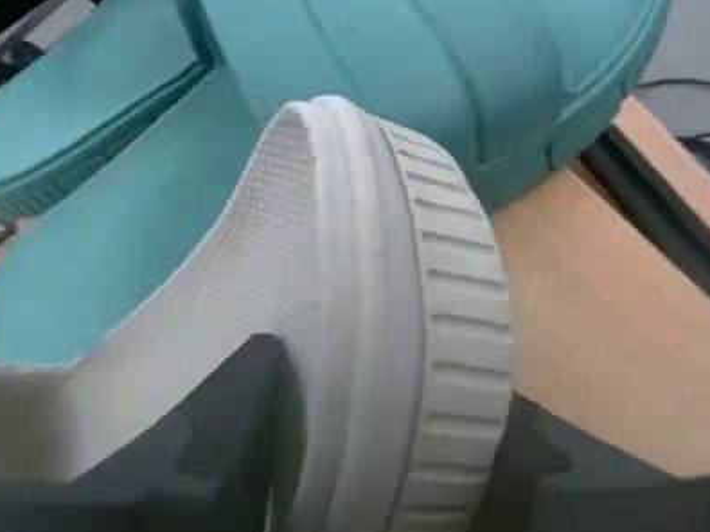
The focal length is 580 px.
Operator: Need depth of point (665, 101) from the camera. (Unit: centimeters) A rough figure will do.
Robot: It's about 119 cm away.
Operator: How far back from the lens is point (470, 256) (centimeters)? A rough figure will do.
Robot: The depth is 9 cm.
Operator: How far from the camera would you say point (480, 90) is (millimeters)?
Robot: That's 140 mm.
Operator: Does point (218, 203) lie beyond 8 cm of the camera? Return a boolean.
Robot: true
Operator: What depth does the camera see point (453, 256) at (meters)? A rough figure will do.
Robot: The camera is 0.08 m from point (453, 256).
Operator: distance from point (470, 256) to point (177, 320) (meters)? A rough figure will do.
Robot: Just about 0.08 m.
